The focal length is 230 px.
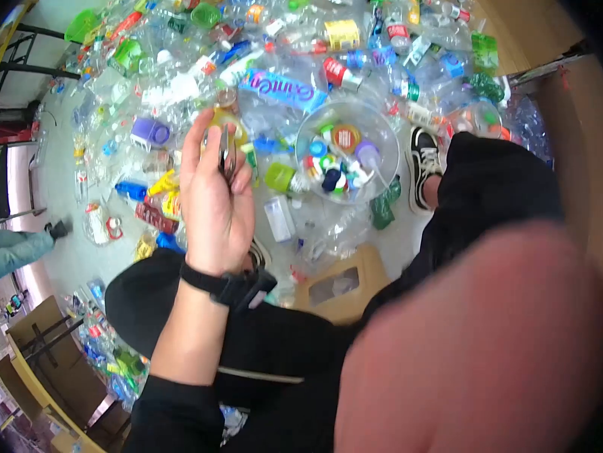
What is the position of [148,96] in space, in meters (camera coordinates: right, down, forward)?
(-0.455, -0.396, 0.502)

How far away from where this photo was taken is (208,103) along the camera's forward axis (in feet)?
1.773

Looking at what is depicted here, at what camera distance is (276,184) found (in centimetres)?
65.5

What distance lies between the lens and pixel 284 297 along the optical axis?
0.756 m

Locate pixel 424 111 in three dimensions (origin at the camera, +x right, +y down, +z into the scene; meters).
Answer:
(0.358, -0.330, 0.538)

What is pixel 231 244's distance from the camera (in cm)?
21.2

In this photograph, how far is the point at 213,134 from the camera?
0.212m

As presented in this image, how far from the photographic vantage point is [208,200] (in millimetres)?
192

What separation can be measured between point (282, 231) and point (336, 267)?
0.201 metres

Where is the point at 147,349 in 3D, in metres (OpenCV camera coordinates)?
(-0.179, 0.144, 0.197)

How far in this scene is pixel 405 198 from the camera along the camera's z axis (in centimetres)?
66.6

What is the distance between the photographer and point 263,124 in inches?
25.29

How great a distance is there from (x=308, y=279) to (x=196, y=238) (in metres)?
0.562

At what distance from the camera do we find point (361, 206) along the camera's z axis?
0.645m
